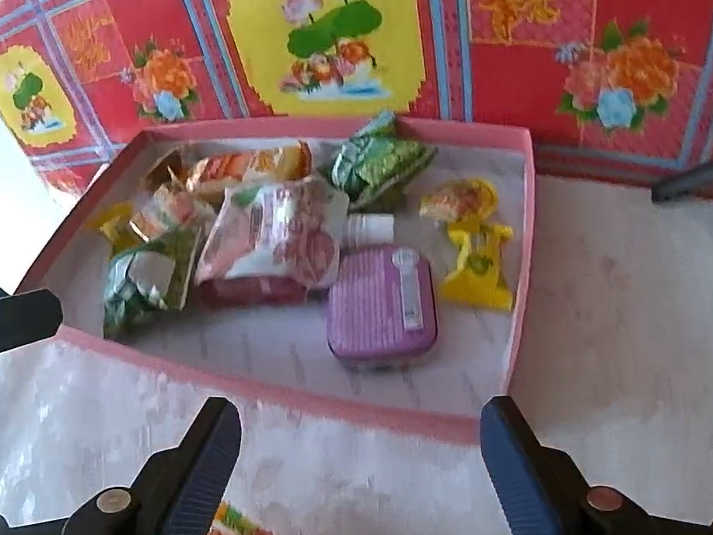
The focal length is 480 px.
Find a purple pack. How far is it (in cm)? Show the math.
Pixel: (381, 301)
Endpoints: (328, 312), (434, 301)
Apparent size = √((434 - 328)² + (312 - 301)²) = 107 px
Physical size ≈ 4.6 cm
Depth = focal length × physical size / apparent size = 480 × 4.6 / 107 = 20.6 cm
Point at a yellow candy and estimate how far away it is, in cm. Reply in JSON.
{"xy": [476, 283], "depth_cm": 20.8}
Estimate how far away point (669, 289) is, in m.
0.204
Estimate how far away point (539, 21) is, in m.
0.201
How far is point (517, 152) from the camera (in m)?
0.255
